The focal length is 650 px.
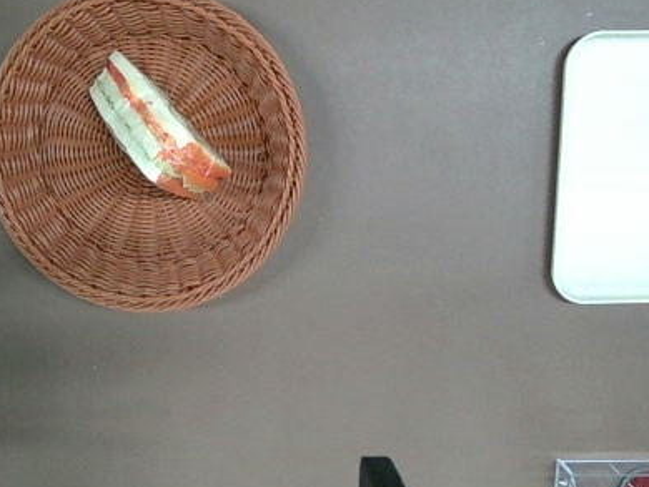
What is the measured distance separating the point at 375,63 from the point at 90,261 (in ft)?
1.091

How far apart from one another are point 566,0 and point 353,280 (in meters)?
0.333

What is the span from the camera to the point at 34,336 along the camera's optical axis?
0.640 metres

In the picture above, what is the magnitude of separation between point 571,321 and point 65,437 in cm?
54.0

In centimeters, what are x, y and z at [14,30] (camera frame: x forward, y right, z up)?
(58.9, -29.6, 20.3)

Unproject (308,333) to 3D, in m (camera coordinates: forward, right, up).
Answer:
(0.663, -0.017, -0.092)

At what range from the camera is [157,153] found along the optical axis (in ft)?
1.642

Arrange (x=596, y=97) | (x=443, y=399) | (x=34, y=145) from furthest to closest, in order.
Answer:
(x=443, y=399) → (x=596, y=97) → (x=34, y=145)

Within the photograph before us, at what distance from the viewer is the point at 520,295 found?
67.3 centimetres

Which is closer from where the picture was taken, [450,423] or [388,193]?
[388,193]

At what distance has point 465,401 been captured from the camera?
68.8 centimetres

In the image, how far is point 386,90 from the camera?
62.7 cm

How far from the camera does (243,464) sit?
682mm

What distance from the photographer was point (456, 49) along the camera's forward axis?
0.626 meters

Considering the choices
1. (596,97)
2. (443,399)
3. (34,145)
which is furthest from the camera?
(443,399)

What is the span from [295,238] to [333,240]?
38 mm

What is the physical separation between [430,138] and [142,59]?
28.5 centimetres

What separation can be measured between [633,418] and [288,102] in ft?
1.603

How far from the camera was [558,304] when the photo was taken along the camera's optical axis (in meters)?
0.678

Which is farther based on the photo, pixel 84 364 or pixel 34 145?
pixel 84 364

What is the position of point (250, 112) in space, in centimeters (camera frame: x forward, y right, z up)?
(60.6, -7.1, 12.4)

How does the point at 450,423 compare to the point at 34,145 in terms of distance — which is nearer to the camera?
the point at 34,145

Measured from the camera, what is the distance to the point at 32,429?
65.7 centimetres
